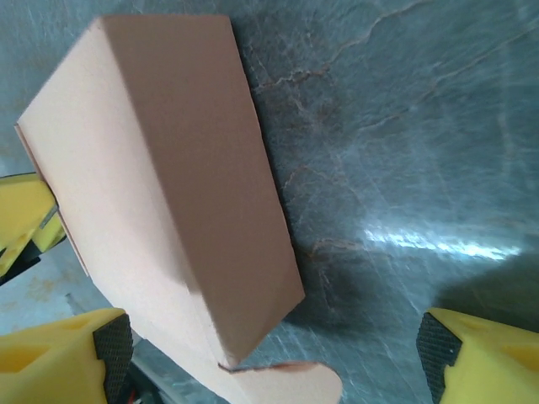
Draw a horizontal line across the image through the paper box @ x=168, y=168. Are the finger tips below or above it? The finger tips appear below the paper box @ x=168, y=168 in the image.
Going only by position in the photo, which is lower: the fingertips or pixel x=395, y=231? The fingertips are lower in the photo.
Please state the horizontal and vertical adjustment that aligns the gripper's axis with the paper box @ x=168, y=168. Aligning the claw with the paper box @ x=168, y=168 in the end effector's frame takes 2.7cm left and 4.2cm up.
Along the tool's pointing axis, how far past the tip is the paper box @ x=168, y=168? For the fingertips to be even with the paper box @ x=168, y=168, the arm must advance 1.1cm.
